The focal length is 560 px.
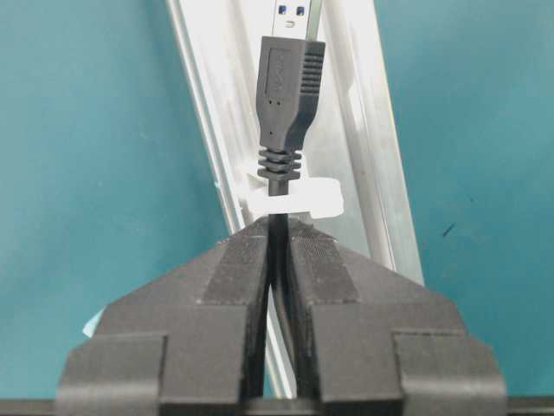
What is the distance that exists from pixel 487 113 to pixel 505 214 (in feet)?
0.145

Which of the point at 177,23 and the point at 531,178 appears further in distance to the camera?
the point at 531,178

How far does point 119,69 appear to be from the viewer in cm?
18.9

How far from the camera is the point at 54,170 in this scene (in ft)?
0.623

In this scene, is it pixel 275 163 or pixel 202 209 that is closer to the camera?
pixel 275 163

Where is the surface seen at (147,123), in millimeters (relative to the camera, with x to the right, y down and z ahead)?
(-45, -33, 195)

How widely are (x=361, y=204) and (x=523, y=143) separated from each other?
0.091 meters

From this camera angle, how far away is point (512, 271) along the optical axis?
25.0 cm

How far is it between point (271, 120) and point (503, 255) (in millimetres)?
148

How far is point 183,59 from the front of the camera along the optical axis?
0.620ft

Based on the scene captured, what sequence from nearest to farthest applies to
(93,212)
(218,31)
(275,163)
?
1. (275,163)
2. (218,31)
3. (93,212)

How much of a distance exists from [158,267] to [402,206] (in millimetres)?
90

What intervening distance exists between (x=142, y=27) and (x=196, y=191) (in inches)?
2.30

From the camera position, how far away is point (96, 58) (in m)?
0.186

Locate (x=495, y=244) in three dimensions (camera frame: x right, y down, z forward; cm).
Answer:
(9.4, 1.1, 24.5)

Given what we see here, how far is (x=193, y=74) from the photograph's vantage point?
187mm

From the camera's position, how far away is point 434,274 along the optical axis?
239 mm

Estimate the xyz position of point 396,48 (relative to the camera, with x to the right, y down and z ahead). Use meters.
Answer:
(0.045, -0.064, 0.215)

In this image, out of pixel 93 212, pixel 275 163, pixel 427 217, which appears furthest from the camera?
pixel 427 217

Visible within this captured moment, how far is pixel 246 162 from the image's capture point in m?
0.186

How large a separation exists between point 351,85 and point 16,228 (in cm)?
12.1

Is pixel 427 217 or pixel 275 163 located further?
pixel 427 217

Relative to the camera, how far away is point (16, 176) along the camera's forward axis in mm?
187
